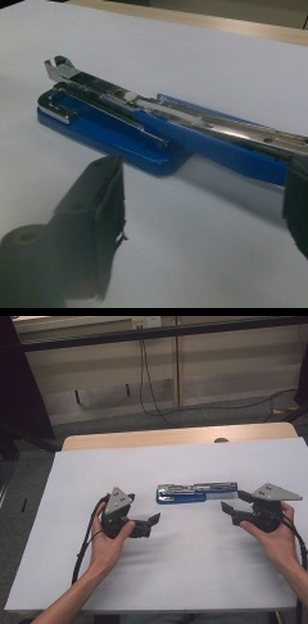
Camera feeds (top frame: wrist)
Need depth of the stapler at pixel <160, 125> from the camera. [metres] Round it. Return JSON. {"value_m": 0.18}
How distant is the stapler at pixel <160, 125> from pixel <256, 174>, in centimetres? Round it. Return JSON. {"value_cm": 6}
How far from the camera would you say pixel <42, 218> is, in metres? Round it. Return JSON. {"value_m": 0.18}
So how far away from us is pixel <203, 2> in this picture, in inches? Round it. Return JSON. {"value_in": 57}
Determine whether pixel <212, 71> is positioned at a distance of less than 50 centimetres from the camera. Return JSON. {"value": true}
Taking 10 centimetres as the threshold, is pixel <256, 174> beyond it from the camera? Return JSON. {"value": true}
